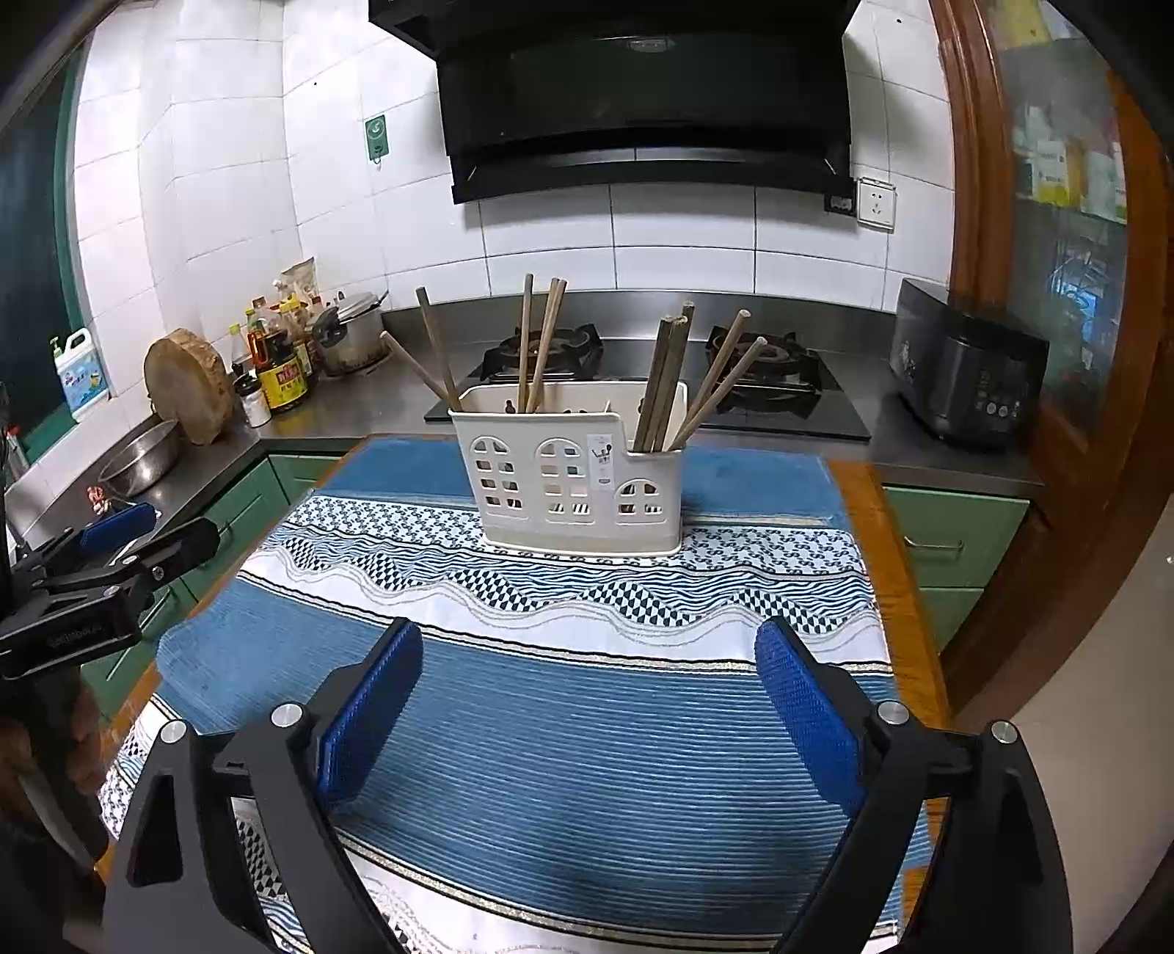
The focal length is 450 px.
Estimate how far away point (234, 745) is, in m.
0.053
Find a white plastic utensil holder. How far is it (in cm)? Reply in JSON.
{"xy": [556, 481], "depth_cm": 37.5}
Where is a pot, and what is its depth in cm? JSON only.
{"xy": [348, 329], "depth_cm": 98.3}
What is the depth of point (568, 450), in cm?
35.4
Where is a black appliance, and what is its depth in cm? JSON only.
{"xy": [960, 402], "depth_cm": 52.3}
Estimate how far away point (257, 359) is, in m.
0.848
